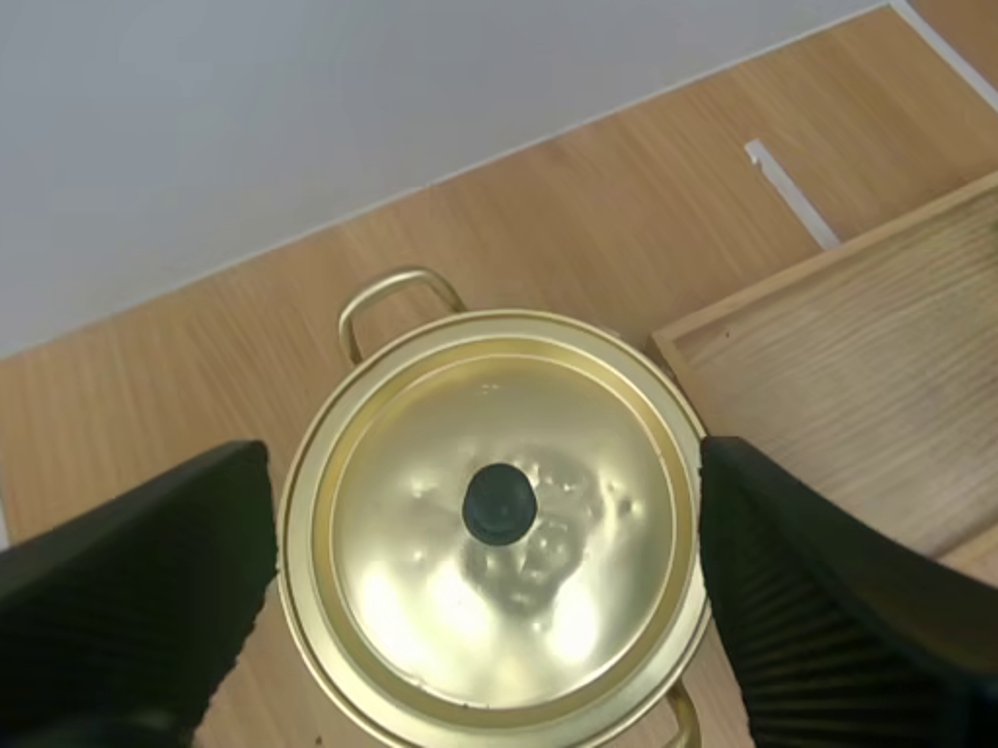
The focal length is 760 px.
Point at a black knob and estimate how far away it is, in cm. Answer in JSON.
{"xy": [498, 499], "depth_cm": 26.6}
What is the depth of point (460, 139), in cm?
42.7
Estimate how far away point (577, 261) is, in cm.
42.9
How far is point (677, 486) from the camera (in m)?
0.300
